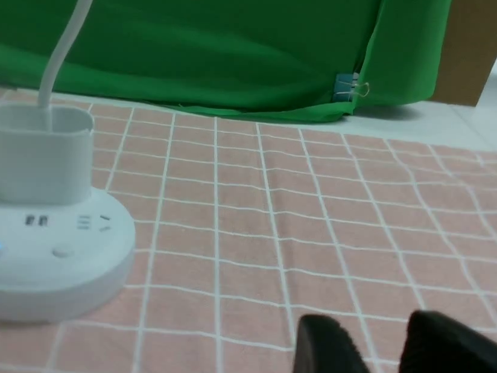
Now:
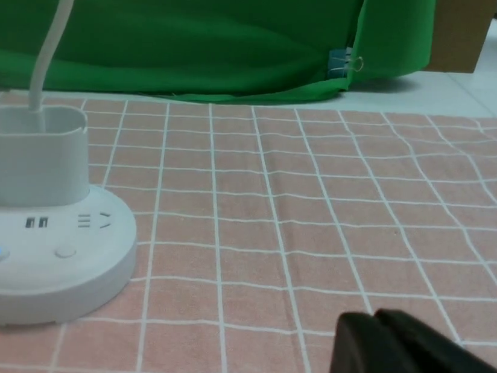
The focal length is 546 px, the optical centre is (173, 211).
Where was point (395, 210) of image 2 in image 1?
[394, 235]
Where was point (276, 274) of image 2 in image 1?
[274, 291]
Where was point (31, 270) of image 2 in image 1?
[32, 270]
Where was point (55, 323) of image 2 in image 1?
[49, 324]
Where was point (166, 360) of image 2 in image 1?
[161, 369]
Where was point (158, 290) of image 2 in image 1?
[156, 299]
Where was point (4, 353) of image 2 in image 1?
out of view
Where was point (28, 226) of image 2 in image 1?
[27, 223]
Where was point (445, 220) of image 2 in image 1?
[443, 248]
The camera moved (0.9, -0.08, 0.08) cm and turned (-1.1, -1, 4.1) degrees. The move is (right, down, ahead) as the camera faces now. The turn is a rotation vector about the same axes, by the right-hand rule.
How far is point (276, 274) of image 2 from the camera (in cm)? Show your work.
In image 1: (274, 291)
Lens distortion: small
Without the rotation = (274, 291) rotated by (1.1, 1, -4.1) degrees = (289, 273)
Disparity in x = 289 - 276 = 13 px
Pixels from centre = 289 - 173 = 116 px
Depth = (focal length · move right - pixels from centre · move ahead) / disparity = (546 · 0.9 - 116 · 0.08) / 13 = (491.4 - 9.28) / 13 = 482.12 / 13 = 37.1 cm
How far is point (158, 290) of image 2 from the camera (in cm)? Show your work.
In image 1: (156, 299)
Lens distortion: small
Without the rotation = (156, 299) rotated by (1.1, 1, -4.1) degrees = (172, 289)
Disparity in x = 172 - 158 = 14 px
Pixels from centre = 172 - 173 = -1 px
Depth = (focal length · move right - pixels from centre · move ahead) / disparity = (546 · 0.9 - (-1) · 0.08) / 14 = (491.4 - (-0.08)) / 14 = 491.48 / 14 = 35.1 cm
